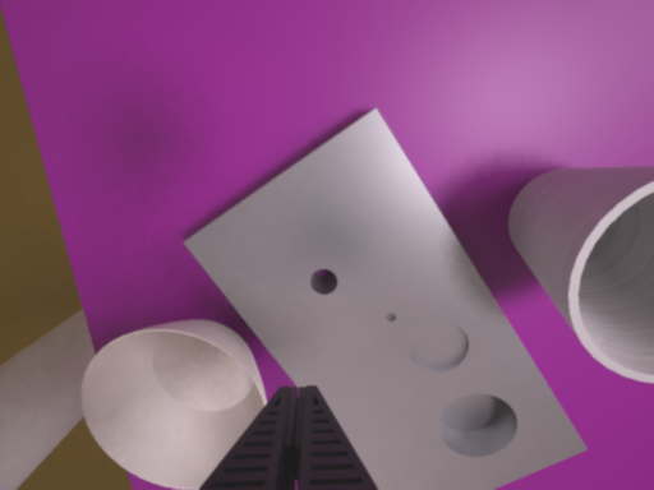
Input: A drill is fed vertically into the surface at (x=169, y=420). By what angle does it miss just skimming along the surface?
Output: 24 deg
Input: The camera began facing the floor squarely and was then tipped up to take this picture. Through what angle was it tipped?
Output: 18 deg
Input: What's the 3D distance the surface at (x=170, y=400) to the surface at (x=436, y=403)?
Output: 0.164 m
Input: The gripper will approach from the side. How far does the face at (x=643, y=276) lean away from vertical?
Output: 8 deg
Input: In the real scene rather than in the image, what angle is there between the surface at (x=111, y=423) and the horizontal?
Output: 70 deg
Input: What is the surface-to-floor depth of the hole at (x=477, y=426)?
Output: 0.020 m
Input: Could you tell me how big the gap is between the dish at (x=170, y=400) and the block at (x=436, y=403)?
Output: 0.010 m
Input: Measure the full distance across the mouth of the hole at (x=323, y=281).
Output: 0.014 m
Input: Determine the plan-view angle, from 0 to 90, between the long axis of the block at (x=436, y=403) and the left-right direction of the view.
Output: 56 deg
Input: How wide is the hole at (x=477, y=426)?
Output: 0.042 m
